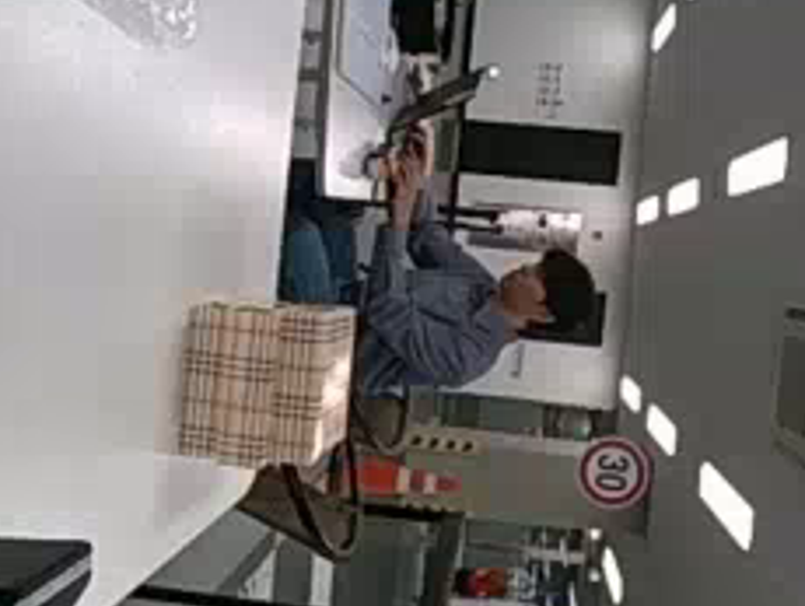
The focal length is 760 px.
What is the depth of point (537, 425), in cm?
1086.0
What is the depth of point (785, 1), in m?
5.175
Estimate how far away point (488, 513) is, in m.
8.069
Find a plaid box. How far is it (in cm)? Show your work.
Position in the image: (264, 415)
Edges: (260, 465), (272, 308)
Size in the image = √((272 − 260)² + (465 − 308)²) = 157 px
Physical size ≈ 10.3 cm
Distance = focal length × physical size ÷ size in the image = 760 × 10.3 ÷ 157 = 49.9 cm
